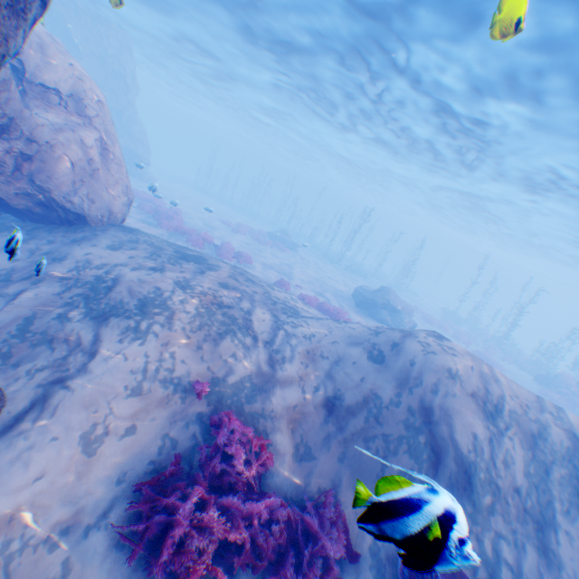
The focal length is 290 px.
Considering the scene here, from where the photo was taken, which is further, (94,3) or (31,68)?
(94,3)

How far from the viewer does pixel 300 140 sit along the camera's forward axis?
40.8 metres

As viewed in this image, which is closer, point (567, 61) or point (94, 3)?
point (567, 61)

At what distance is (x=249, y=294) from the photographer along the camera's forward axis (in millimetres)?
8867

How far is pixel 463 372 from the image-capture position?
6457 millimetres

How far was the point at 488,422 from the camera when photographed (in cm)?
596

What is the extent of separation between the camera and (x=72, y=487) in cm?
390

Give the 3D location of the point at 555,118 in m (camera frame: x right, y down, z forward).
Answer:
(11.60, -7.47, 12.61)

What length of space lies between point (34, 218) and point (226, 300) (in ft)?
20.7

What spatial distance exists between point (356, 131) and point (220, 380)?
2710 cm

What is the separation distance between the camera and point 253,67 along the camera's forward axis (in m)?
22.6

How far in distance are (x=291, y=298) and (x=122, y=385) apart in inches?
282

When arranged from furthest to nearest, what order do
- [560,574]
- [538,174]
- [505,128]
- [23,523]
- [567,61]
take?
[538,174] → [505,128] → [567,61] → [560,574] → [23,523]

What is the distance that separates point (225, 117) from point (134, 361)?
5496cm

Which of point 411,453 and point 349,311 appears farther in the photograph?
point 349,311

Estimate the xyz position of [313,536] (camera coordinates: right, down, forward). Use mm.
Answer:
(371, 3815, 4480)

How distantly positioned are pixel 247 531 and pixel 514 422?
5759 millimetres

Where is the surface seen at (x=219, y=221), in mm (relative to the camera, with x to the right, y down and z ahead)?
(-7167, -6982, 29594)

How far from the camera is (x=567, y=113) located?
12.0 m

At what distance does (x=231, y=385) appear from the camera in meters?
5.75

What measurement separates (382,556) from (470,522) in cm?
179

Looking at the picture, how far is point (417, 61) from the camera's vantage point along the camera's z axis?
13172 mm

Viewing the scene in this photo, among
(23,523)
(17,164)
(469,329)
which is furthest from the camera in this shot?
(469,329)
